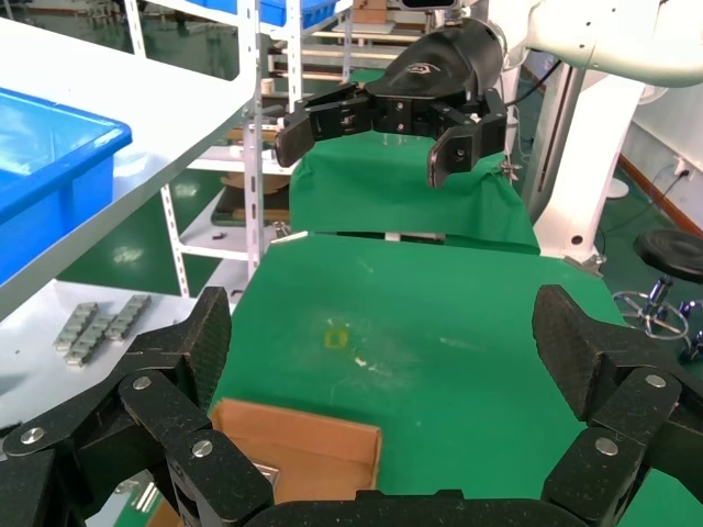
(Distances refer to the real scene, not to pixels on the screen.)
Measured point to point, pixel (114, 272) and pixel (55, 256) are 2056 millimetres apart.
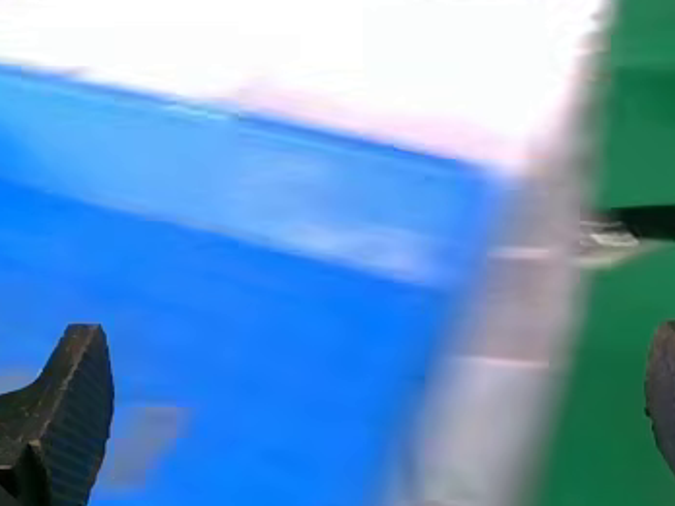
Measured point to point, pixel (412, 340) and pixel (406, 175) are 79 millimetres apart.
